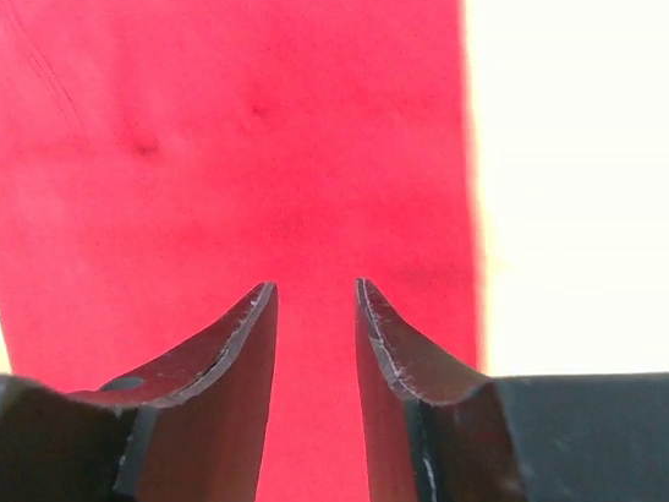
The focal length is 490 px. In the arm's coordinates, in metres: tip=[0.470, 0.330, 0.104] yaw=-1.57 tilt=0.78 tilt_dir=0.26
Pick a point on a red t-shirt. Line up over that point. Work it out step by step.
Red t-shirt: at (219, 116)
Going straight down, the gripper lands at: (355, 257)
Gap right in the picture: about -0.059 m
Gap up in the picture: about 0.060 m
Picture right, in the arm's axes = (cos(yaw), sin(yaw)) = (cos(-1.57), sin(-1.57)) = (0.001, -1.000)
Picture up, in the arm's axes = (-sin(yaw), cos(yaw)) = (1.000, 0.001)
Move = gap right * picture right + gap up * picture up = -0.059 * (0.001, -1.000) + 0.060 * (1.000, 0.001) = (0.060, 0.059) m
New position = tip + move = (0.470, 0.330) + (0.060, 0.059) = (0.530, 0.389) m
Distance to move = sqrt(0.060^2 + 0.059^2) = 0.084 m
Lined up before moving (within 0.02 m)? 0.084 >= 0.02, so no
